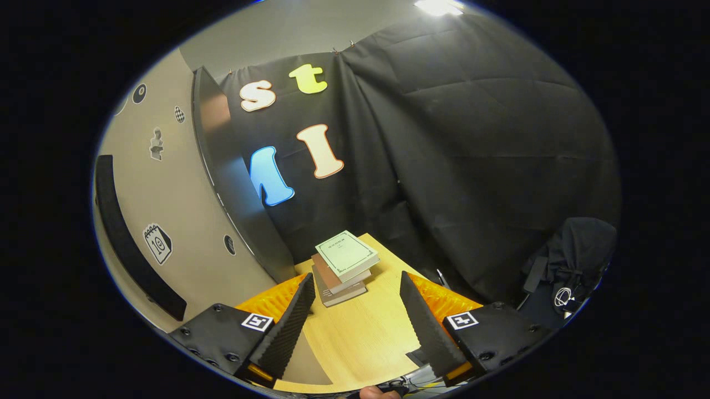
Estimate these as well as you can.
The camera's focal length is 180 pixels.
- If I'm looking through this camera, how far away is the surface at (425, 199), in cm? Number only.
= 75.5
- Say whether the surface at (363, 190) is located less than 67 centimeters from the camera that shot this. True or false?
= False.
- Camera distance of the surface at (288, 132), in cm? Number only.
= 73.5
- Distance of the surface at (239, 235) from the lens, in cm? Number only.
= 31.2
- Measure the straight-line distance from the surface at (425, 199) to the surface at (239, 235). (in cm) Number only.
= 72.3
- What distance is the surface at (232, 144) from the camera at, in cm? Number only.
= 43.3
